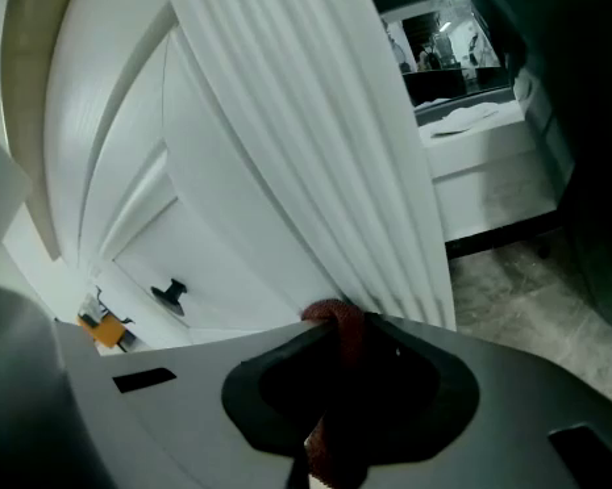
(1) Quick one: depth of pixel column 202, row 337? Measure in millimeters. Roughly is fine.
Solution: 235mm.
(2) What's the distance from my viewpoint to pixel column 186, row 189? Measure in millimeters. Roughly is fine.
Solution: Approximately 83mm.
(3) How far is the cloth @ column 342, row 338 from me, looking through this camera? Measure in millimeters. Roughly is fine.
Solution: The depth is 102mm.
